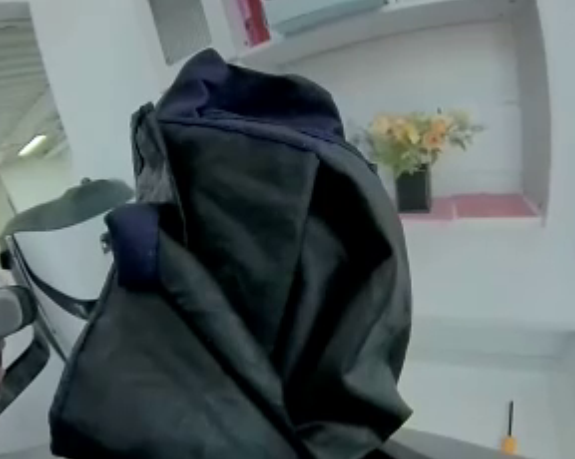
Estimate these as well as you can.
how much further back is the surface at (x=104, y=192) compared to the surface at (x=408, y=22) Around 0.374 metres, I think.
how far away is the surface at (x=464, y=50) from the camera in this shot About 0.720 metres.
Could you estimate how far the surface at (x=364, y=36) is from the camera? I'd estimate 0.776 metres.
What's the z-distance of the surface at (x=418, y=62) from the camera? About 0.783 metres from the camera.
In this picture, how far from the camera is the surface at (x=192, y=4)? Roughly 0.747 metres.
Judge whether the surface at (x=444, y=40) lies more than 0.31 metres away from the camera. Write 1 for yes and 0 for no. 1
Next, the distance between the surface at (x=418, y=62) and the surface at (x=444, y=40). ~0.094 metres
